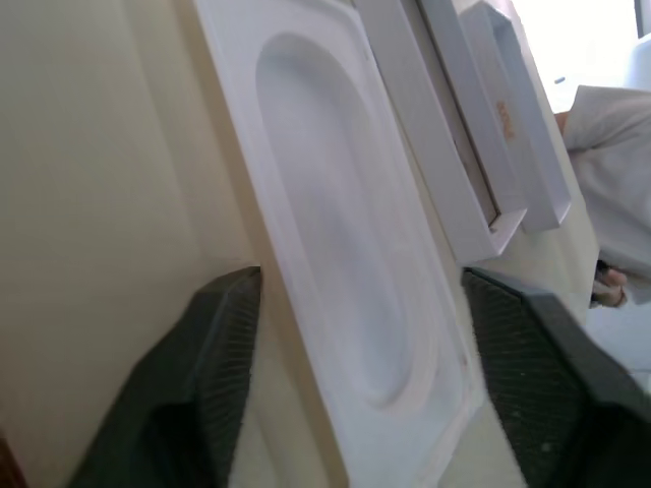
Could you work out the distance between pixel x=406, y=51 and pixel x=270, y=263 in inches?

~5.5 in.

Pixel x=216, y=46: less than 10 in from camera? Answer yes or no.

Yes.

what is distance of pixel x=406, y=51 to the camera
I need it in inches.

~7.4 in.

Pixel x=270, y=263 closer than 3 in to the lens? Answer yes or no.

No.

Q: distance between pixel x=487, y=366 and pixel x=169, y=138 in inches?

~3.7 in.

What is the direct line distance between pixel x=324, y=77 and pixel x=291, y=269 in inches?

~3.4 in.

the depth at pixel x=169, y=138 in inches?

~3.9 in.

